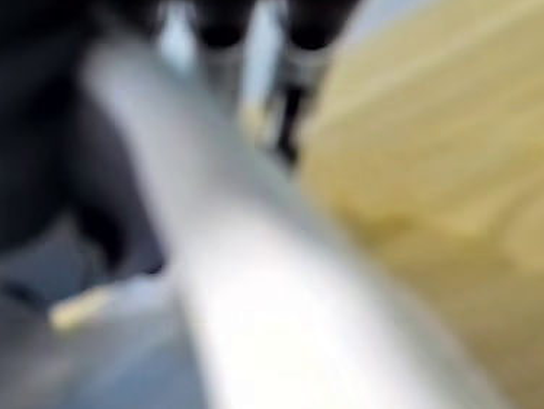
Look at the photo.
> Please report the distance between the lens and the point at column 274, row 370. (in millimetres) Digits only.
63
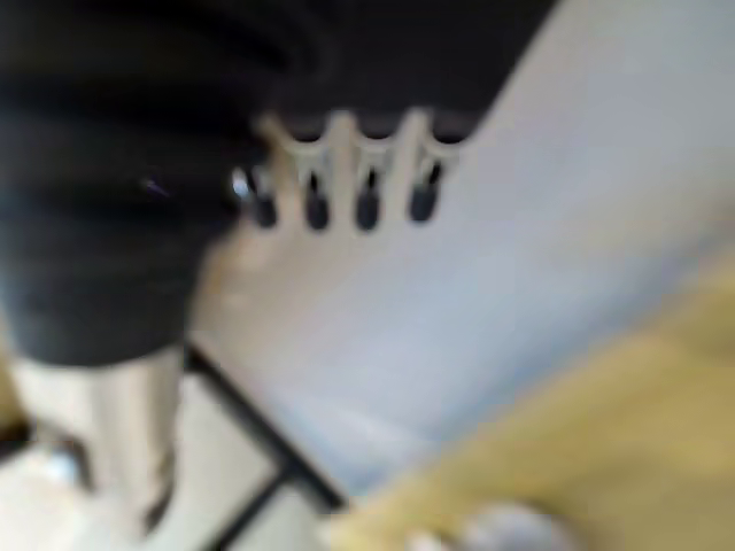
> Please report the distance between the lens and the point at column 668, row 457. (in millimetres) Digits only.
181
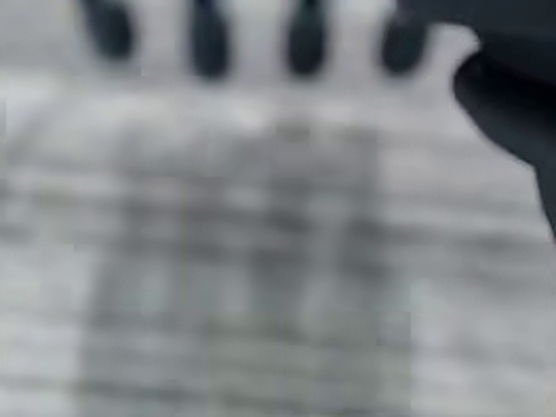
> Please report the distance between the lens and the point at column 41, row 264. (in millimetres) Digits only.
236
